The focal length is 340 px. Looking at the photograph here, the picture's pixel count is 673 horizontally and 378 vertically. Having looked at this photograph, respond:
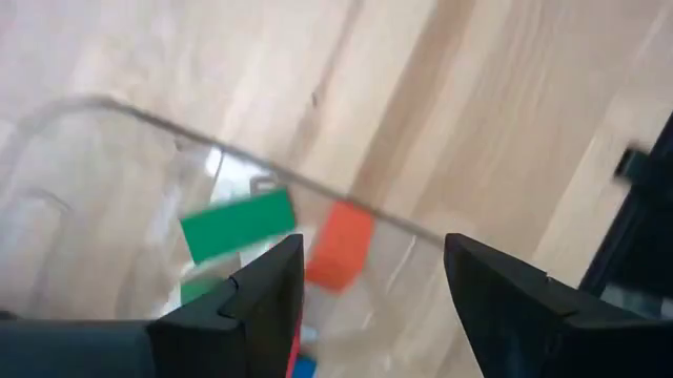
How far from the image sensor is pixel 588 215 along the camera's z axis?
0.815ft

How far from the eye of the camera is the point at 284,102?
224 mm

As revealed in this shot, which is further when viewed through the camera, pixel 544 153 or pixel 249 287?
pixel 544 153

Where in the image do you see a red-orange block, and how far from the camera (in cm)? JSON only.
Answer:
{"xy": [342, 244], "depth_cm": 20.7}

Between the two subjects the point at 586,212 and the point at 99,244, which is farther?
the point at 586,212

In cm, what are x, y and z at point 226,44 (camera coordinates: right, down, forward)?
(-7.2, -9.5, 21.7)

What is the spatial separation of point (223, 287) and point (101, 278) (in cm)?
21.4

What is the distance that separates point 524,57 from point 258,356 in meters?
0.250

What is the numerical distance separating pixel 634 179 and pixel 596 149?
3.4 cm

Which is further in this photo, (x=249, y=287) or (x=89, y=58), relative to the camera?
(x=89, y=58)

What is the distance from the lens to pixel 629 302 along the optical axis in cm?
25.8

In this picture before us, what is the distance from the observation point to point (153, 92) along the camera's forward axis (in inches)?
8.54

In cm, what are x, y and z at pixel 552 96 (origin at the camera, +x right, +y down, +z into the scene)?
(14.9, -6.7, 23.6)

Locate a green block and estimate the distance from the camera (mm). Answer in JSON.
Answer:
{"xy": [239, 223], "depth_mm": 210}

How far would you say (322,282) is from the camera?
0.710ft

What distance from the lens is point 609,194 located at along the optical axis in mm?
247

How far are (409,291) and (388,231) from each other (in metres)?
0.047

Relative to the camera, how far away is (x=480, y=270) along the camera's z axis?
0.081 metres

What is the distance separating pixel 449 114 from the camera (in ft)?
0.763
